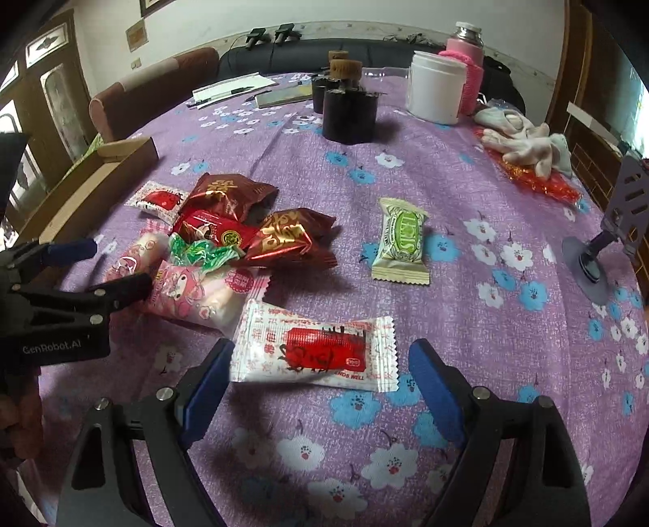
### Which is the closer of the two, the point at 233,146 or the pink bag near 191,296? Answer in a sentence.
Looking at the point at 233,146 and the pink bag near 191,296, what sits nearer the lens is the pink bag near 191,296.

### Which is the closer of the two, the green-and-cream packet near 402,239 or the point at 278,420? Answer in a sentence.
Looking at the green-and-cream packet near 402,239 and the point at 278,420, what sits nearer the lens is the point at 278,420.

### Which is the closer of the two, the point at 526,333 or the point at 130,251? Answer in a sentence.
Looking at the point at 526,333 and the point at 130,251, what sits nearer the lens is the point at 526,333.

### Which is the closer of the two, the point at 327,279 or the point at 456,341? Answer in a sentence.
Looking at the point at 327,279 and the point at 456,341, what sits nearer the lens is the point at 456,341.

